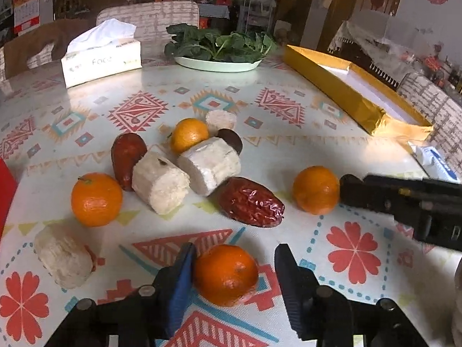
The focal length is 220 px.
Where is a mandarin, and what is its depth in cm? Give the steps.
Location: (226, 275)
Edges: (207, 251), (243, 296)
Apparent span = √((243 − 207)² + (296 − 251)²) = 58 px
Real span ≈ 2.8 cm
Distance from the camera = focal length × real span ÷ apparent span = 220 × 2.8 ÷ 58 = 10.6 cm
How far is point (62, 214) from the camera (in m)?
0.13
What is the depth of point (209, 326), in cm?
10.3
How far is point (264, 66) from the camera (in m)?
0.39
